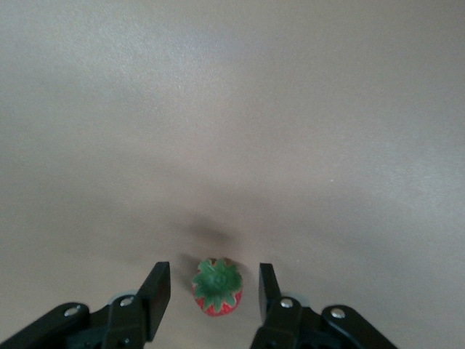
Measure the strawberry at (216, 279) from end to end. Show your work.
True size ≈ 3.1 cm
Edges: (216, 259), (216, 315)
Size in pixels = 315 − 259 = 56 px
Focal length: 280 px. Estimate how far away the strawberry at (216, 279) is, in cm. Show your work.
Distance from the camera = focal length × true size / size in pixels = 280 × 3.1 / 56 = 15.5 cm
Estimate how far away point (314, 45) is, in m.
0.163
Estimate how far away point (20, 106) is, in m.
0.171
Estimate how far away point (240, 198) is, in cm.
17.6
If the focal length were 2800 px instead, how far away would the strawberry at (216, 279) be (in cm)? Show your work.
Distance from the camera = focal length × true size / size in pixels = 2800 × 3.1 / 56 = 155.0 cm
